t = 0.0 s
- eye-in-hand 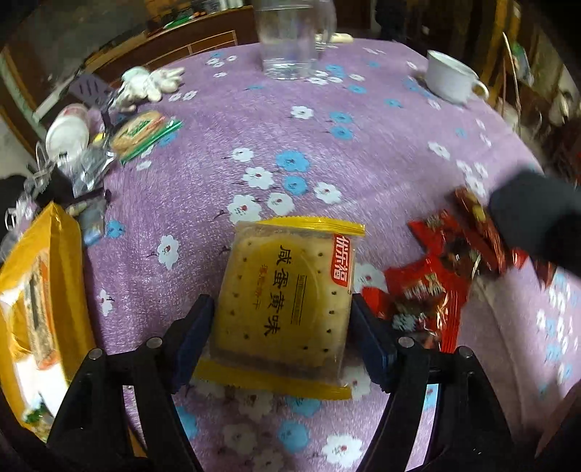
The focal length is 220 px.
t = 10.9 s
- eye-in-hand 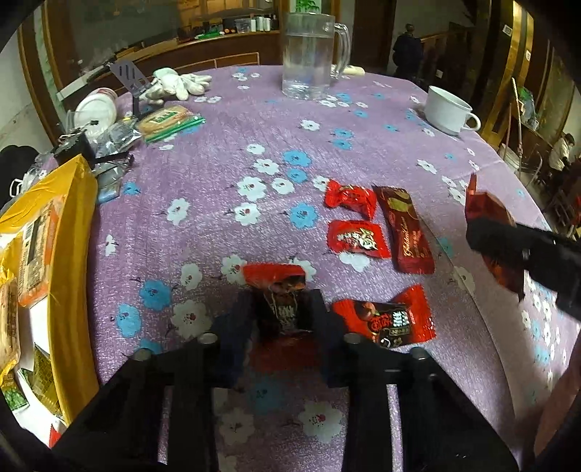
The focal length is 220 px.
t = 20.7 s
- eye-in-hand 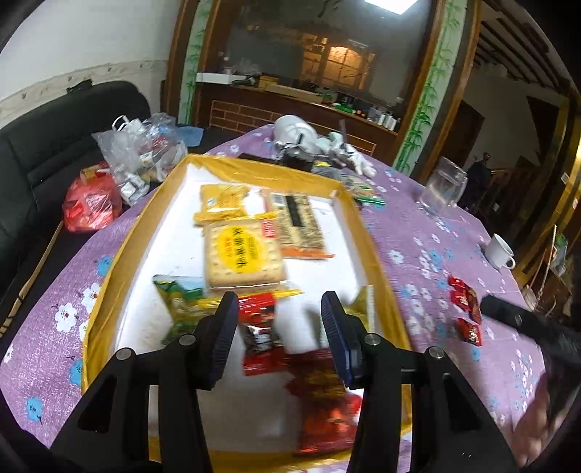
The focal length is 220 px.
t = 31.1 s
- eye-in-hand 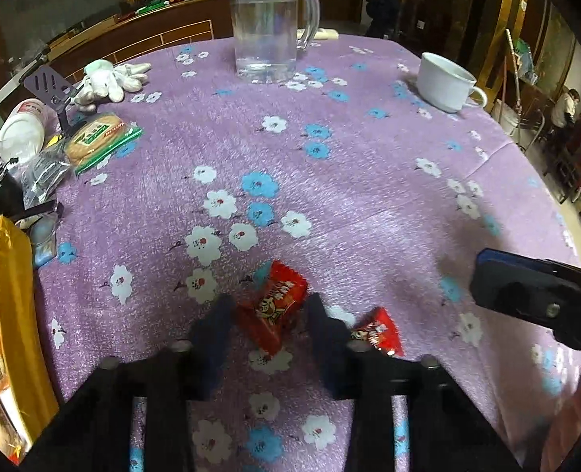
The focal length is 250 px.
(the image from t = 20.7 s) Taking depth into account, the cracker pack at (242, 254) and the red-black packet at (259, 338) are 7.1 centimetres apart.
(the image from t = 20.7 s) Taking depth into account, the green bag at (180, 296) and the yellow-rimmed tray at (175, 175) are 16.0 centimetres apart.
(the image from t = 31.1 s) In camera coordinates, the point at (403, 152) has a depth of 20.3 centimetres.
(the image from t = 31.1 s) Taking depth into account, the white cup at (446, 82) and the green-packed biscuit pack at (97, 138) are 41.4 centimetres apart.
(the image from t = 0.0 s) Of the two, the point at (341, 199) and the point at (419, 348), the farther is the point at (341, 199).
